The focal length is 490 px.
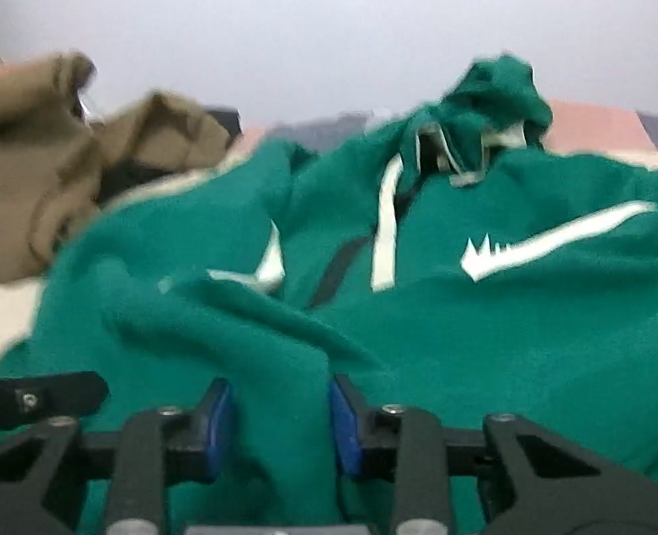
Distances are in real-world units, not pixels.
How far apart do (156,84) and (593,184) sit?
1705mm

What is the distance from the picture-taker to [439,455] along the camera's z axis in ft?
0.259

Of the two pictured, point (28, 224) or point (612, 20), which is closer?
point (28, 224)

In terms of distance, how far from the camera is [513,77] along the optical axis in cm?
44.7

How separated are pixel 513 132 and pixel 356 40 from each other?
4.113 ft

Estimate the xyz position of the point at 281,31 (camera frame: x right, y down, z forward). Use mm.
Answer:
(-147, -799, 1559)

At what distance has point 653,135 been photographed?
0.538 m

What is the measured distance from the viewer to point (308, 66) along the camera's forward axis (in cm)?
161.9

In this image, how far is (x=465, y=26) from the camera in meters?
1.479

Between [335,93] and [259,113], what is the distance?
28.7 cm

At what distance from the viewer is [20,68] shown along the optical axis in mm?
545

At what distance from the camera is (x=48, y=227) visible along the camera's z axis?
19.22 inches

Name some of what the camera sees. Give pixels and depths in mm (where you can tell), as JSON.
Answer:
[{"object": "hoodie", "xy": [503, 313]}, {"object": "heaped garment", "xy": [38, 172], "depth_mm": 547}]

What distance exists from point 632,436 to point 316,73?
1.654 meters

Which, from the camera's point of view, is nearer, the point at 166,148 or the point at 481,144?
the point at 481,144

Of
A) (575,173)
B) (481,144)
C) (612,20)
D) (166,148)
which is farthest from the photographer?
(612,20)

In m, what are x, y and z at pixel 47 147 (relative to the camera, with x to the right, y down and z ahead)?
(-0.371, -0.161, 0.577)

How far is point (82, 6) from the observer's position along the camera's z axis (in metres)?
1.541
